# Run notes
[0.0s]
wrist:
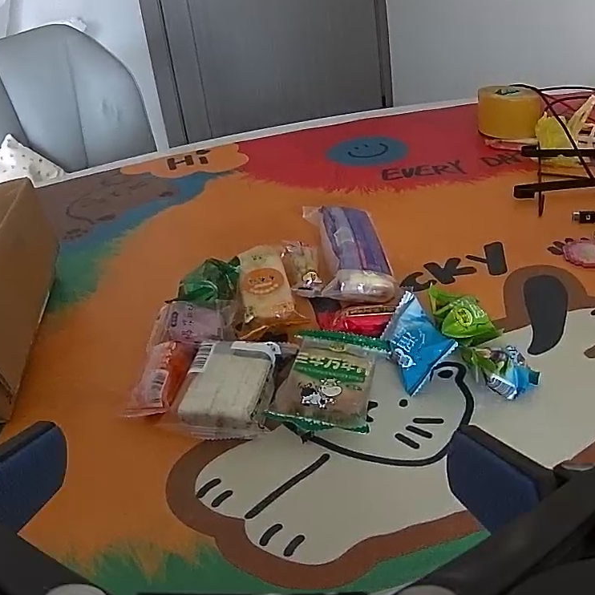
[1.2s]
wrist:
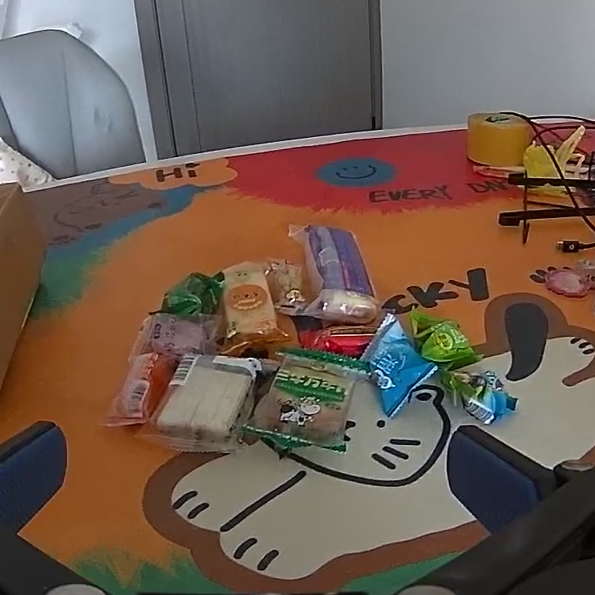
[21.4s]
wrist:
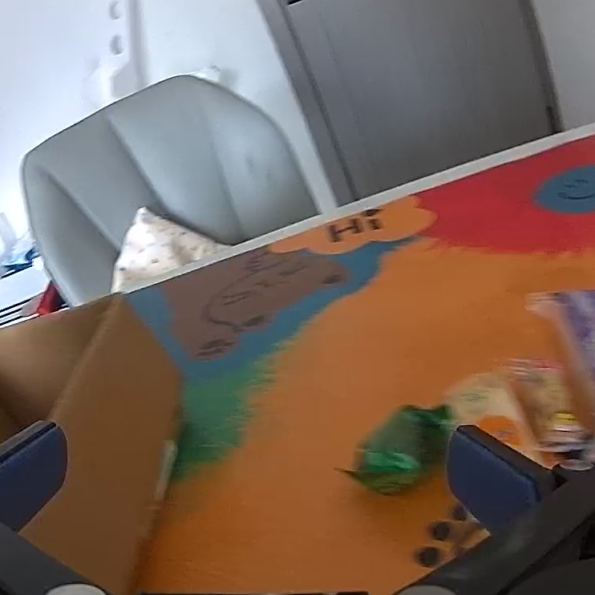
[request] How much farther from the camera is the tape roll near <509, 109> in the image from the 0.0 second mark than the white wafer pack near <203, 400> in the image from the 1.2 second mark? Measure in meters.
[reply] 0.285
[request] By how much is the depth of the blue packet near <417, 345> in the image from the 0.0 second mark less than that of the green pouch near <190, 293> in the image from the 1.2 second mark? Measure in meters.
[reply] 0.084
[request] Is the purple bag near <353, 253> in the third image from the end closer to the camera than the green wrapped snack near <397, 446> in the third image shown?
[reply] No
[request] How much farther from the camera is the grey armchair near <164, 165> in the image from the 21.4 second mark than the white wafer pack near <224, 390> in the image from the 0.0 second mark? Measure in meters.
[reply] 0.678
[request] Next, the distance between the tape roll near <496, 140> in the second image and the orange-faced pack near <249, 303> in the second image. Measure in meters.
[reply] 0.415
